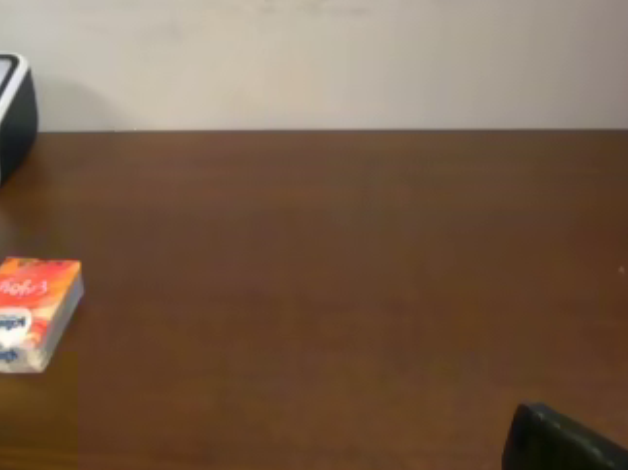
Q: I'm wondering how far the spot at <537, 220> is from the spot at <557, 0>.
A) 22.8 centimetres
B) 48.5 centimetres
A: A
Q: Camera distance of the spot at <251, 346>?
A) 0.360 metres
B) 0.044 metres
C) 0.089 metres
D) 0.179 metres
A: A
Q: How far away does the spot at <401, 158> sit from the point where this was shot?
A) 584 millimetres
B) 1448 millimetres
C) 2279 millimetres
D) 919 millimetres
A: A
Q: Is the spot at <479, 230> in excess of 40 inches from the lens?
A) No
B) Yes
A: A
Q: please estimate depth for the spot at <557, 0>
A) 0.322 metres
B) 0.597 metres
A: B
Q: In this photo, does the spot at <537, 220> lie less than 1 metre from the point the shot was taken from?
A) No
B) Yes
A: B
